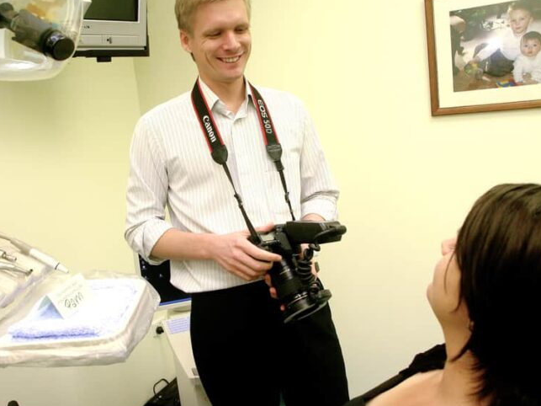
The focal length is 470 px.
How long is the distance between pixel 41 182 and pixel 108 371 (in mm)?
962

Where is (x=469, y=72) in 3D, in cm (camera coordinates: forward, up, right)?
(180, 48, 73)

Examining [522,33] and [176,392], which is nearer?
[522,33]

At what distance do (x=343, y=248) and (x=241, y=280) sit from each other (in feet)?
3.20

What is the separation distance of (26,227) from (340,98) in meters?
1.42

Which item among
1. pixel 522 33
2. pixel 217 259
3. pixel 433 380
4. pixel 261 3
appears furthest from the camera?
pixel 261 3

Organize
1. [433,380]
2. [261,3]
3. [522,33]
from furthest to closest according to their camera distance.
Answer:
[261,3], [522,33], [433,380]

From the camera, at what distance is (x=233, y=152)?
1.32m

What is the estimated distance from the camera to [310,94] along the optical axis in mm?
2082

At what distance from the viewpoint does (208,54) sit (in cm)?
126

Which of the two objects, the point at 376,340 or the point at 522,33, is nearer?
the point at 522,33

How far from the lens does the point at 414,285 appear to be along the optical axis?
205 centimetres

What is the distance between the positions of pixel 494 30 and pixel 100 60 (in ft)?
4.91

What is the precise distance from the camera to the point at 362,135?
2.02 m

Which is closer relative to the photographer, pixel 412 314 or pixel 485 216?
pixel 485 216

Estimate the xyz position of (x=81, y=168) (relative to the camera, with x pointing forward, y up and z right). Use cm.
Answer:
(212, 16, -89)

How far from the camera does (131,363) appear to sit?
234cm

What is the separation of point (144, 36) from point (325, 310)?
1.32m

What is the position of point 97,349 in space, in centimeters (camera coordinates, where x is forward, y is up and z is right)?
(79, -26, -30)

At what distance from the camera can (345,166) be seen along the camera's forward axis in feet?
6.81

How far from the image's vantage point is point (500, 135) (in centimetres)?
181

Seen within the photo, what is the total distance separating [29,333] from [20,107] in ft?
4.35

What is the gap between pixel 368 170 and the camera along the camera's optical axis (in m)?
2.04
